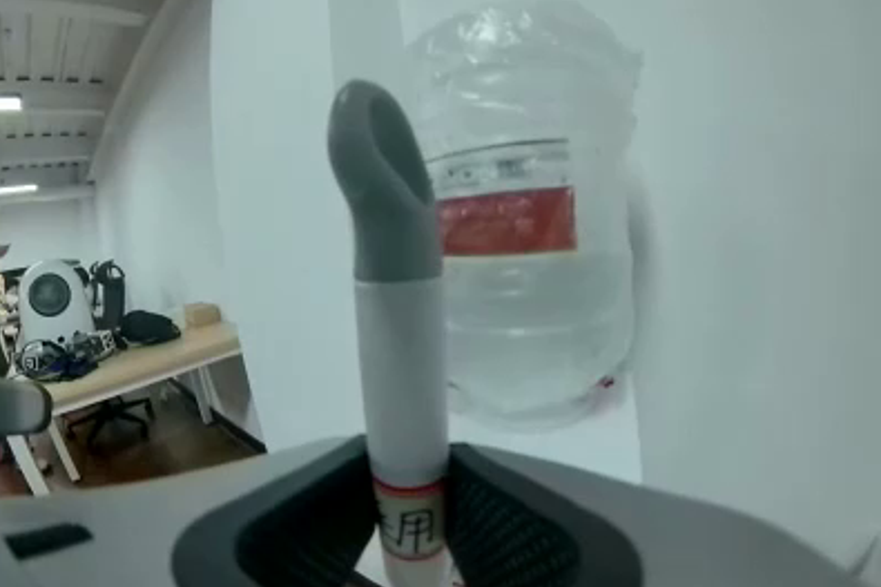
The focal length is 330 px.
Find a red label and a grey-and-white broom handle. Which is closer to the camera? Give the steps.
Red label: at (505, 222), depth ~ 29.5 cm
Grey-and-white broom handle: at (400, 347), depth ~ 7.7 cm
Compare the depths: 7.7 < 29.5
Answer: grey-and-white broom handle
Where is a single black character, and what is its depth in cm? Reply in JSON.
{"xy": [409, 532], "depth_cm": 8.8}
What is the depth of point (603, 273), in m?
0.30
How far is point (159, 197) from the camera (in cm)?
201.3
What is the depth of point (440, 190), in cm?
33.0
